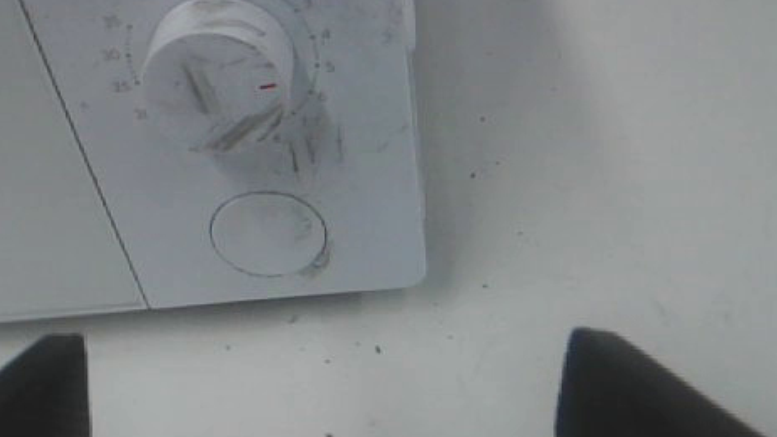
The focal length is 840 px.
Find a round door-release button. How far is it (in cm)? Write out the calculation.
Location: (266, 232)
Endpoints: (211, 235), (325, 235)
Size in the image = 325 − 211 = 114 px
True size ≈ 3.5 cm
Distance = focal length × true size ÷ size in the image = 840 × 3.5 ÷ 114 = 25.8 cm
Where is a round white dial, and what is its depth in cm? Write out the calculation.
Location: (217, 71)
Endpoints: (144, 65), (291, 82)
Size in the image = √((291 − 144)² + (82 − 65)²) = 148 px
True size ≈ 3.5 cm
Distance = focal length × true size ÷ size in the image = 840 × 3.5 ÷ 148 = 19.9 cm
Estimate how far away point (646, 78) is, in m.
0.372
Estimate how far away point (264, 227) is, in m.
0.255
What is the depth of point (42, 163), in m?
0.243
